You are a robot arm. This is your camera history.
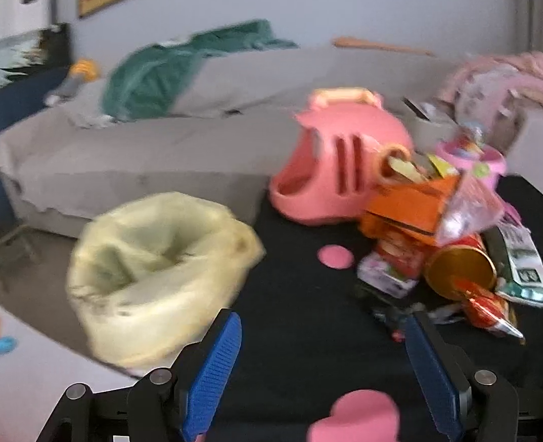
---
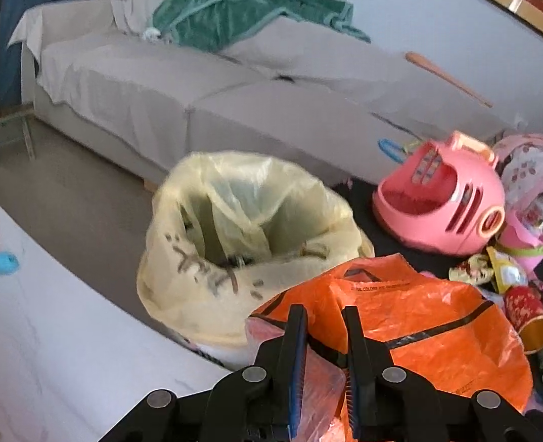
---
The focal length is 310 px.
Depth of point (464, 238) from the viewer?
39.8 centimeters
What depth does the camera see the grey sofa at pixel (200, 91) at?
94.1 centimeters
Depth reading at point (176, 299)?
27.8 centimeters
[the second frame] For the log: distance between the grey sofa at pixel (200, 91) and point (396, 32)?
98.0 centimeters
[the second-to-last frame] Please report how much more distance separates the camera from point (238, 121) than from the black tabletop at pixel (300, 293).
89.9 centimeters
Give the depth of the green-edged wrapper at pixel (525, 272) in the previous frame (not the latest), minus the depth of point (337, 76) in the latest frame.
-96.4 centimeters
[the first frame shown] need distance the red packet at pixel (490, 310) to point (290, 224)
29.1 centimeters
